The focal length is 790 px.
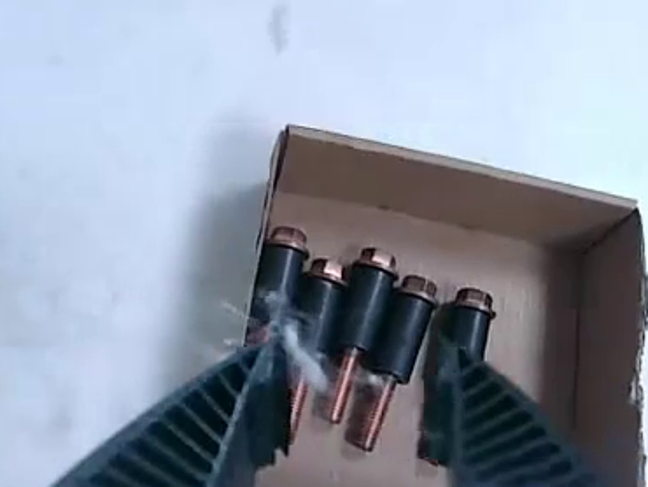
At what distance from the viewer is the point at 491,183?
0.317 metres

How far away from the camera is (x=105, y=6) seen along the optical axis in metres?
0.360

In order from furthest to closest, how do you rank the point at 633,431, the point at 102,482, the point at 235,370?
the point at 633,431 > the point at 235,370 > the point at 102,482

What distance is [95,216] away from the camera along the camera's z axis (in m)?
0.328

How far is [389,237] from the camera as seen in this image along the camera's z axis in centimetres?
34.1

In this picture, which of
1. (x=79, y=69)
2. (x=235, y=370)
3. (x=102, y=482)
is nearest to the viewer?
(x=102, y=482)

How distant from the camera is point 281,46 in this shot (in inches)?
14.37

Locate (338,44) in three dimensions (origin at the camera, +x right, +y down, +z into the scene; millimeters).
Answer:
(7, -93, 370)

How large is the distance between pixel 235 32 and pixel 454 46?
0.105 m

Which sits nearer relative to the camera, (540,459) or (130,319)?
(540,459)

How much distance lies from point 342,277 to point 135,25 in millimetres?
150

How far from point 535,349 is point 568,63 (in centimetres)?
14.8

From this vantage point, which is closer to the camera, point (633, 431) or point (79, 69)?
point (633, 431)

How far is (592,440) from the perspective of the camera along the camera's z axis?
30.4 centimetres

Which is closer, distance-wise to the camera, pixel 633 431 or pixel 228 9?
pixel 633 431

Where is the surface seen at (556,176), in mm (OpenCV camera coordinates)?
(108, -31, 365)

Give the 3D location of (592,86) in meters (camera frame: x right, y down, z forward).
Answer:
(0.132, -0.077, 0.386)

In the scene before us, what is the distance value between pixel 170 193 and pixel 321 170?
0.212 ft

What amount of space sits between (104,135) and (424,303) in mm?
153

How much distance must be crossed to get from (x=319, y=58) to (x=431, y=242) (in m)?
0.101

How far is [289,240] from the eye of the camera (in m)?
0.316

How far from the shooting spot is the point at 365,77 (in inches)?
14.43

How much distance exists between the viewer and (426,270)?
33.8cm
